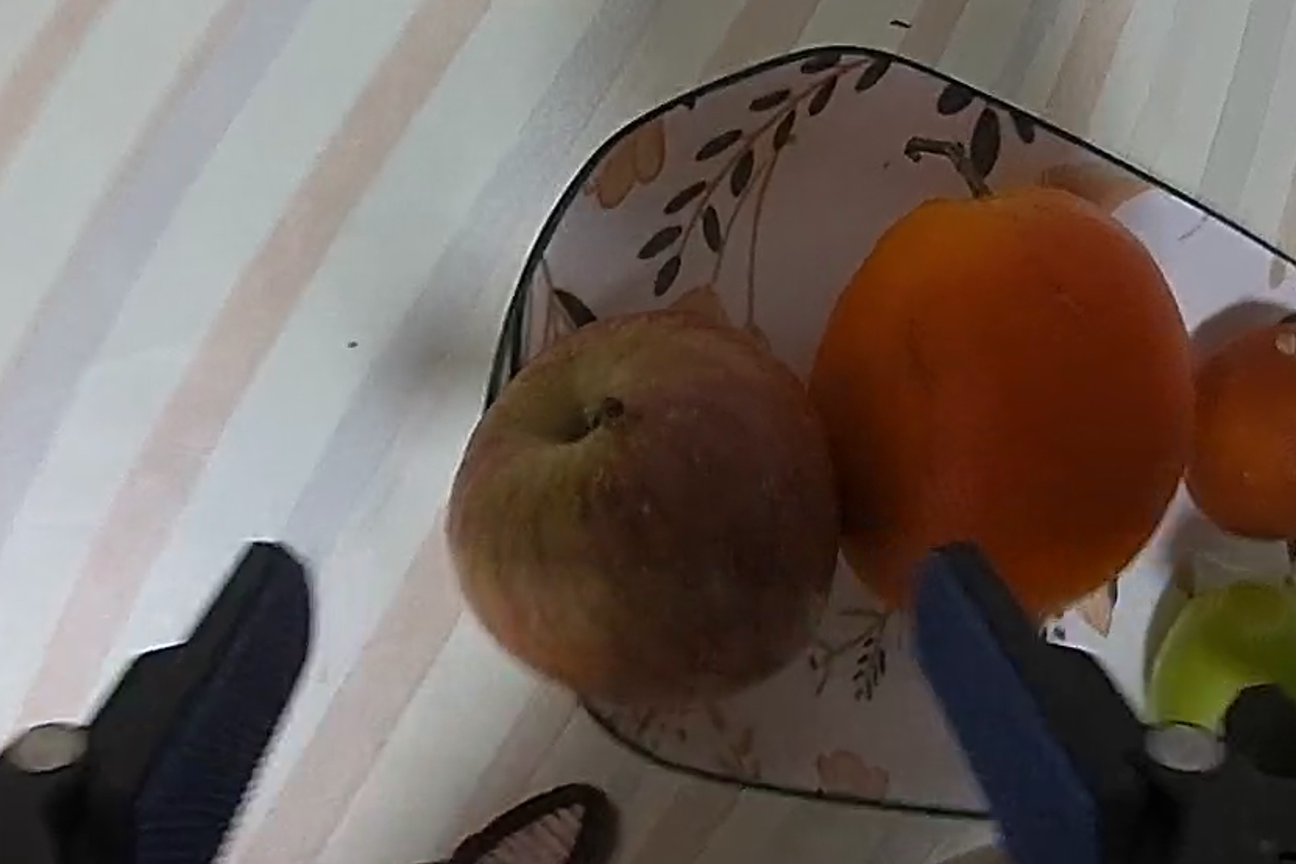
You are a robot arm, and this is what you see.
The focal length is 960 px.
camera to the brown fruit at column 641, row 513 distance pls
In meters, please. 0.130
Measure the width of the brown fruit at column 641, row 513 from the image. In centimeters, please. 6.0
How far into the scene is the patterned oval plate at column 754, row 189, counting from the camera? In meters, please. 0.205
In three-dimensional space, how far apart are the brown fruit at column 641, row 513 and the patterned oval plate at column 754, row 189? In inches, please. 3.8
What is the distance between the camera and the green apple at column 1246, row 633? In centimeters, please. 18.5
